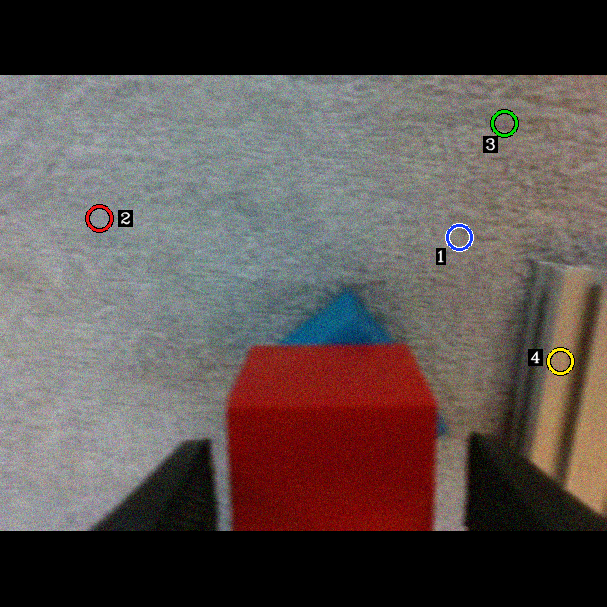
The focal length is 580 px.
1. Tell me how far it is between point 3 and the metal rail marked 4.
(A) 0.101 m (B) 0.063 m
B
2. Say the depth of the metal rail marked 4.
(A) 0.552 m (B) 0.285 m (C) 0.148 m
C
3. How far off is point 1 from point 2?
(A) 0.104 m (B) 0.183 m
A
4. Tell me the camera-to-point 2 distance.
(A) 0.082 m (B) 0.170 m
B
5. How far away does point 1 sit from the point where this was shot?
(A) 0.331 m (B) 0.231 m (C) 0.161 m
C
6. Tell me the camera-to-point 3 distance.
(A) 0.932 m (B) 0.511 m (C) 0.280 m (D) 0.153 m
D
